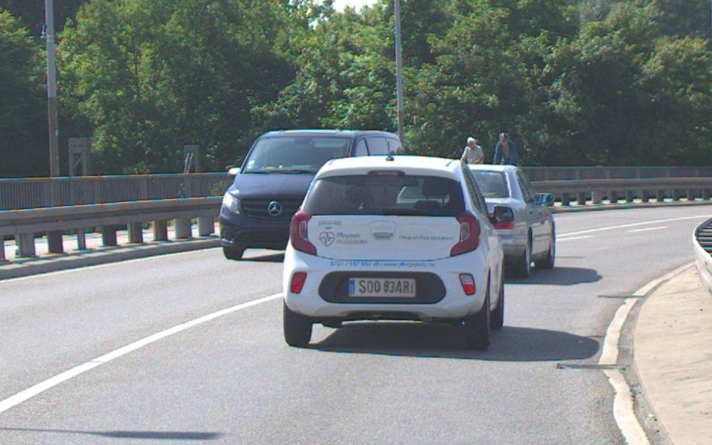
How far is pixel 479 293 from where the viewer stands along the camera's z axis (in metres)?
19.3

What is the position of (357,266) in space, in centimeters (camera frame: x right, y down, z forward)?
(2, 32, 1967)

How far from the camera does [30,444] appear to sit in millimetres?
13302

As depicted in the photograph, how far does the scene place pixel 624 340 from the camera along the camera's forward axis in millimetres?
20832

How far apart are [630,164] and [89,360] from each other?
61416 millimetres

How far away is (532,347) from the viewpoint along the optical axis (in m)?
20.4

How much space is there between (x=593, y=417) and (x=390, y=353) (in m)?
4.61

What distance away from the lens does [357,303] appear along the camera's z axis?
19628mm

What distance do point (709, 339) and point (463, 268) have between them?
195 centimetres

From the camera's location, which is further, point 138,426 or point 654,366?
point 654,366

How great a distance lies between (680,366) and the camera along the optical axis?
1794cm

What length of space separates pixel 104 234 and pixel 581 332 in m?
16.6

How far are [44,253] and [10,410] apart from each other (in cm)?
2003

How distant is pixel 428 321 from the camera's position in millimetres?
19875

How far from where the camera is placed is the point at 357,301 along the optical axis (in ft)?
64.3

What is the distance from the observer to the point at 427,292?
1966 cm

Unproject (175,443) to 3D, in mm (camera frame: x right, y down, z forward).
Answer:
(-929, 1128, 13554)

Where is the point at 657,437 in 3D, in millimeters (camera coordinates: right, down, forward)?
(1583, 1124, 13917)

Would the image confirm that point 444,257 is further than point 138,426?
Yes

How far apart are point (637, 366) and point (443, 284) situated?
1.61 metres
